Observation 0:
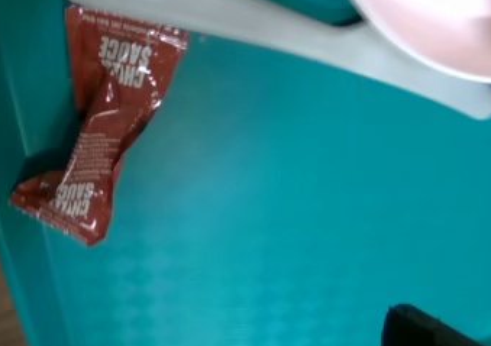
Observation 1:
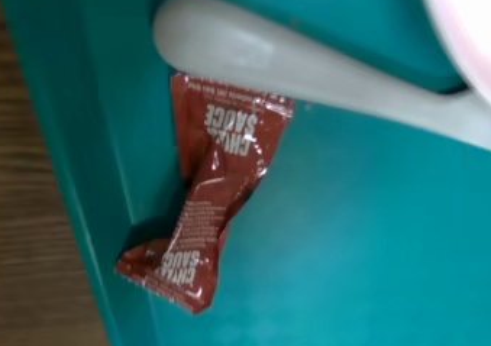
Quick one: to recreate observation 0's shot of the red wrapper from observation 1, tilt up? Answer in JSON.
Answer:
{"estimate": "no"}
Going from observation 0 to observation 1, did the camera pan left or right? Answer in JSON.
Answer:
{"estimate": "left"}
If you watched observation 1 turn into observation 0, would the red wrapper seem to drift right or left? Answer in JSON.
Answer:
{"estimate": "left"}
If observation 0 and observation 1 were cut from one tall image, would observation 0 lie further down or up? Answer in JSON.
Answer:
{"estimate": "down"}
